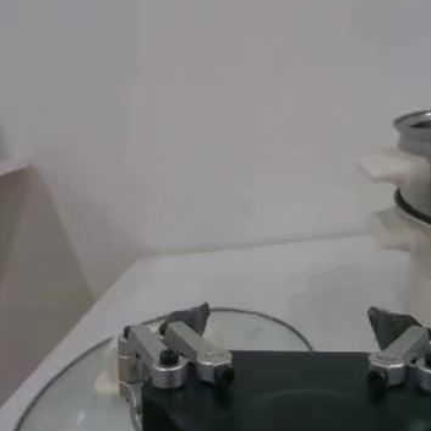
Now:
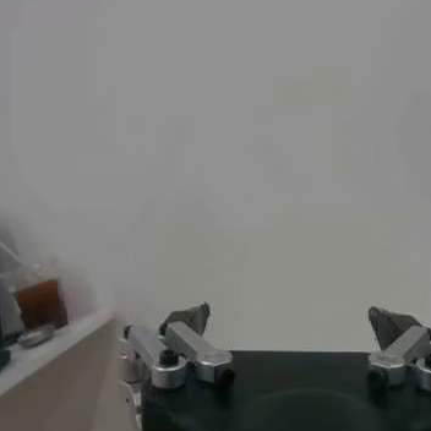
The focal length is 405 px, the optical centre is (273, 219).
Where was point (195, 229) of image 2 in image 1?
[120, 84]
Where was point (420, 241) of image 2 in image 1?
[346, 133]
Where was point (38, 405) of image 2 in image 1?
out of view
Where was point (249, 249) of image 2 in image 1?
[175, 114]
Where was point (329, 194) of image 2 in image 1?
[265, 68]
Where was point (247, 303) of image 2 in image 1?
[168, 170]
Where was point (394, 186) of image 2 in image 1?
[332, 72]
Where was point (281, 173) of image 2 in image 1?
[217, 37]
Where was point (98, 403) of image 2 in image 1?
[7, 251]
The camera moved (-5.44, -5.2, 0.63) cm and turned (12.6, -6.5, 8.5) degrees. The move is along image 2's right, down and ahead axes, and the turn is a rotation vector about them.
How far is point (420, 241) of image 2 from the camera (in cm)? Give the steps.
In image 1: (346, 133)
Lens distortion: small
With the camera's turn undone = (346, 133) rotated by (-12.6, 6.5, -8.5) degrees = (385, 209)
Shift in x = 385 − 420 = -35 px
Pixels from centre = 385 − 273 = 112 px
Depth = (focal length × move right − pixels from centre × move ahead) / shift = (405 × (-5.44) − 112 × 0.63) / (-35) = (-2203.2 − 70.56) / (-35) = -2273.76 / (-35) = 65.0 cm
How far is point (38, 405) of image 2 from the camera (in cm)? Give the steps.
In image 1: out of view, so can't triangulate
Depth by eye ≈ 75.2 cm
